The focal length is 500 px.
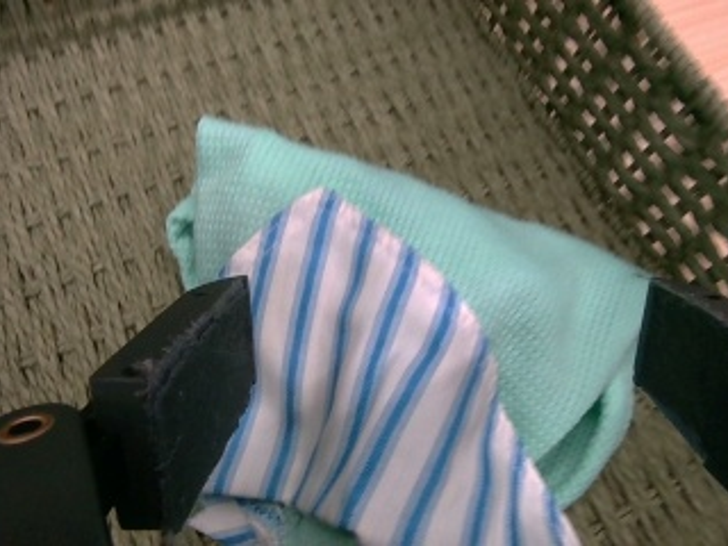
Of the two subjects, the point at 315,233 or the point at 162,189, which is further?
the point at 162,189

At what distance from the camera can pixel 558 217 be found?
0.195 metres

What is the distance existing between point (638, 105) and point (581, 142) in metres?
0.034

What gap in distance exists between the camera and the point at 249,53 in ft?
0.728

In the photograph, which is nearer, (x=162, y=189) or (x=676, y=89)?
(x=676, y=89)

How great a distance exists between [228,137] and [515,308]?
0.332ft

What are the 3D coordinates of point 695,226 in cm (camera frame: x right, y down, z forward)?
(11.2, -1.6, 15.8)

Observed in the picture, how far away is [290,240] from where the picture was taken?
0.131 metres

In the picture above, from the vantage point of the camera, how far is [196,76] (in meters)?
0.217

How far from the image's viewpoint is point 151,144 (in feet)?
0.670

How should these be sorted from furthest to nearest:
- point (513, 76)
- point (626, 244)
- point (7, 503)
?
point (513, 76)
point (626, 244)
point (7, 503)

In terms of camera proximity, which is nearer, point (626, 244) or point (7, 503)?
point (7, 503)

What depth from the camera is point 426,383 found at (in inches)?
4.74

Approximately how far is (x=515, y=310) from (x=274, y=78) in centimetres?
14.8

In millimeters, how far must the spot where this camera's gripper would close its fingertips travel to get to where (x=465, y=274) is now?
31

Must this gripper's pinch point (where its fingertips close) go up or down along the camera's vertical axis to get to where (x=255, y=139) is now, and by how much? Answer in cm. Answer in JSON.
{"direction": "up", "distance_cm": 4.8}

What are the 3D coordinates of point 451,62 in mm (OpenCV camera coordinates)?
(40, -96, 222)

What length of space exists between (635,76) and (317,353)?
0.136 metres

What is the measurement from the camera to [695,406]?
0.249 ft

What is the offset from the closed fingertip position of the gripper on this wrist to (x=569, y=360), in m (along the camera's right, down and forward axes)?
(0.042, 0.018, 0.028)

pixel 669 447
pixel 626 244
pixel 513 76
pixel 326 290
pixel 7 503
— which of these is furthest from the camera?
pixel 513 76

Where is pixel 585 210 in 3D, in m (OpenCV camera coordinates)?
(0.091, -0.026, 0.195)

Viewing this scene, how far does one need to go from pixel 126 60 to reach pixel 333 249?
0.154 meters

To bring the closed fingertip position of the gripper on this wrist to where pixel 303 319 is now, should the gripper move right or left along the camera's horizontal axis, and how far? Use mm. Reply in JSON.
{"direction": "left", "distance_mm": 33}

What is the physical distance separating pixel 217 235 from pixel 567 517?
145mm

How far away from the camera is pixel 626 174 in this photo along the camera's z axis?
0.575 feet

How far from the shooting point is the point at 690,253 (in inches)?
6.38
